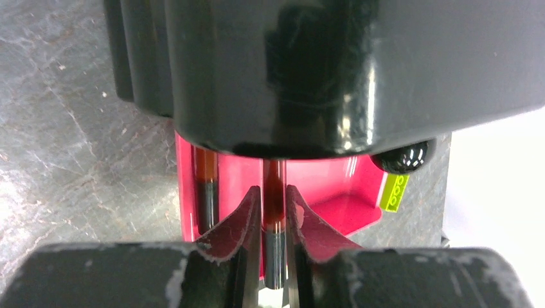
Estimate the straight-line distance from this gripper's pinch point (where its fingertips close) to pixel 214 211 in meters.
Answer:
0.040

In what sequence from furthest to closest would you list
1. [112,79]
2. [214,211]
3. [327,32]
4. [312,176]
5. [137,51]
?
[312,176]
[112,79]
[214,211]
[137,51]
[327,32]

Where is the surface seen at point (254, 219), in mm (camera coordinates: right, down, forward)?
(-8, 22, 97)

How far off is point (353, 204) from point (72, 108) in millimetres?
224

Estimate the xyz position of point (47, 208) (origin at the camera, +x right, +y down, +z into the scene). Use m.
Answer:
(-0.150, 0.035, 0.181)

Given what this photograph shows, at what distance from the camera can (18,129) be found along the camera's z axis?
16.3cm

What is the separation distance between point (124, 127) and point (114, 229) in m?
0.078

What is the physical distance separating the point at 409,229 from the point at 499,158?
210 millimetres

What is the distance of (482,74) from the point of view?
79 mm

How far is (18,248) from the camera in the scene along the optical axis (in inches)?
6.98

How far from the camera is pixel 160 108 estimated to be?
108mm

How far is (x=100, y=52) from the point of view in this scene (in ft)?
0.578

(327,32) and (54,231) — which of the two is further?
(54,231)

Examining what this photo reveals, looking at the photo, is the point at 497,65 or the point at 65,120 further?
the point at 65,120

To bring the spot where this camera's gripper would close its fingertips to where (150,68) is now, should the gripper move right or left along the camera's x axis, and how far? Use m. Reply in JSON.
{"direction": "left", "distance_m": 0.046}

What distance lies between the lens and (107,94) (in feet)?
0.604

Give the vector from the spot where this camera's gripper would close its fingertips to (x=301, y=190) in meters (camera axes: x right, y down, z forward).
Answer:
(0.022, 0.010, 0.078)

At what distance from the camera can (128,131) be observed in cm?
19.7

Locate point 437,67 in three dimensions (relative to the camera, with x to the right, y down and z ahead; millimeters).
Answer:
(38, -21, 65)

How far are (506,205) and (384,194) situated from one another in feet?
1.010

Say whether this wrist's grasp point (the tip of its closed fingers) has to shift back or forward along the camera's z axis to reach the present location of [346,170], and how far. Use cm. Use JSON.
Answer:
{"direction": "forward", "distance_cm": 10.2}

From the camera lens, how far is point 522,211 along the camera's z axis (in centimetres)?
50.6

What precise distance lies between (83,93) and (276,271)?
162mm

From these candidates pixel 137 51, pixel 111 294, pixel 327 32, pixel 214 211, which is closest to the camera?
pixel 111 294

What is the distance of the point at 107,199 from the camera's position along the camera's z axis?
200mm

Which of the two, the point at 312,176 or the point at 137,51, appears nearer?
the point at 137,51

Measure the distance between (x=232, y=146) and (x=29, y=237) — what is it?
7.87 inches
